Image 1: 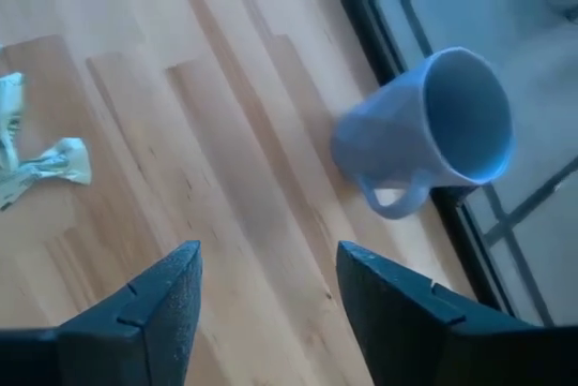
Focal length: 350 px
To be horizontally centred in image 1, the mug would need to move left.
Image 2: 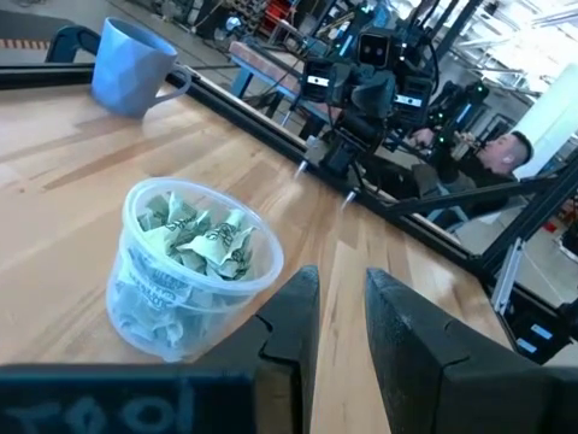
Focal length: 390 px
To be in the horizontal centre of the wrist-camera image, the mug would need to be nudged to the right.
